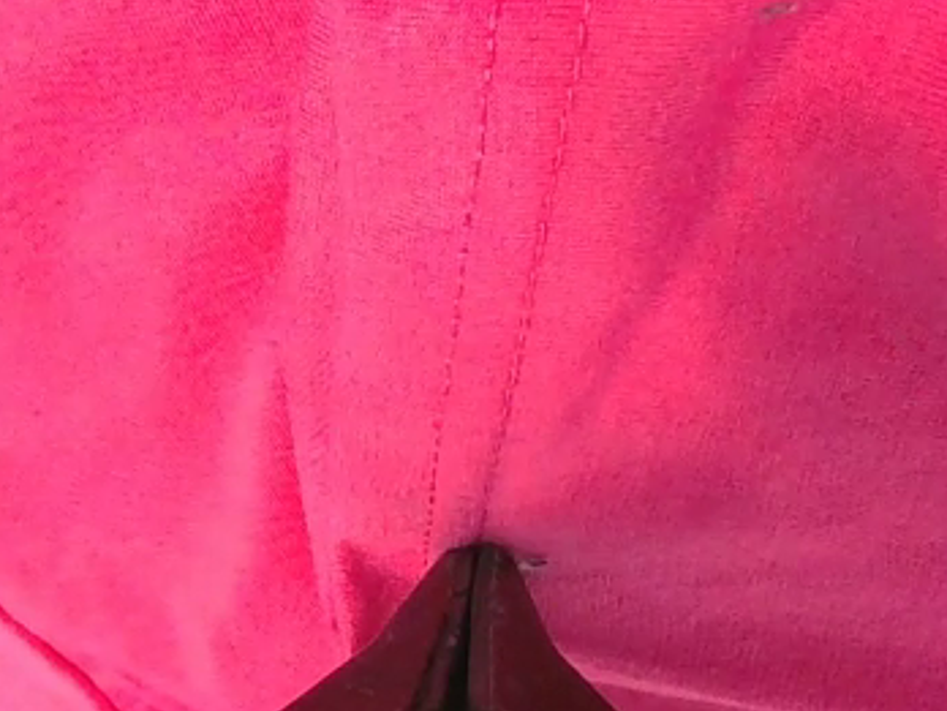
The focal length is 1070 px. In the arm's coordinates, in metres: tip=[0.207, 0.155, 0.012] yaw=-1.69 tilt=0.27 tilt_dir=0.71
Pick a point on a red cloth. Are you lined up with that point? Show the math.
Red cloth: at (804, 219)
Spot straight below the gripper: (475, 576)
Error right in the image ≈ 0.035 m
Error up in the image ≈ 0.058 m
Image right, in the arm's axes = (cos(yaw), sin(yaw)) = (cos(-1.69), sin(-1.69)) = (-0.119, -0.993)
Image up, in the arm's axes = (-sin(yaw), cos(yaw)) = (0.993, -0.119)
Move = error right × image right + error up × image up = 0.035 × (-0.119, -0.993) + 0.058 × (0.993, -0.119) = (0.053, -0.042) m
Target = tip + move = (0.207, 0.155) + (0.053, -0.042) = (0.260, 0.113) m
Distance to move = √(0.053² + (-0.042)²) = 0.068 m
Lined up (within 0.02 m)? 0.068 ≥ 0.02, so no
